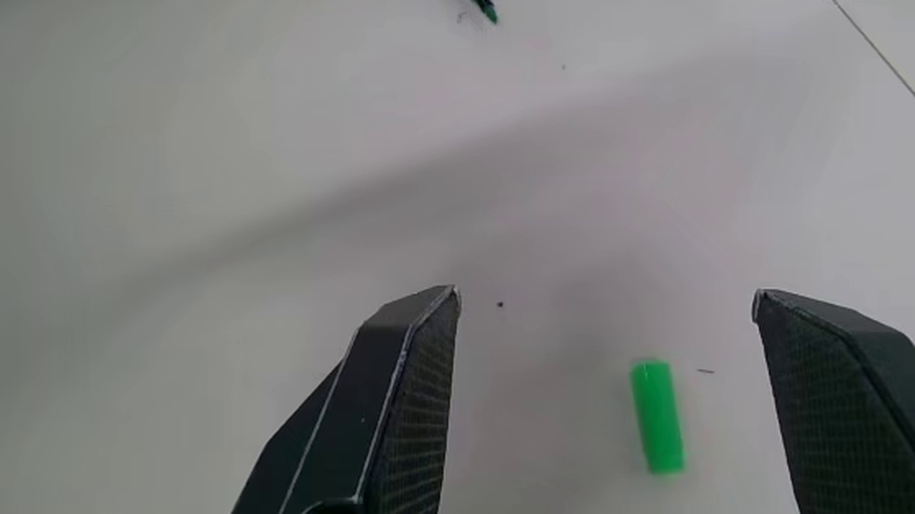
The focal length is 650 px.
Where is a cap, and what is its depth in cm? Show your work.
Pixel: (657, 413)
Endpoints: (648, 360), (669, 473)
Size in pixels = √((669 - 648)² + (473 - 360)²) = 115 px
True size ≈ 3.2 cm
Depth = focal length × true size / size in pixels = 650 × 3.2 / 115 = 18.1 cm
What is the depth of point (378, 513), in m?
0.061
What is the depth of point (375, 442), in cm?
6.4
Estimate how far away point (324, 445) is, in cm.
6.4
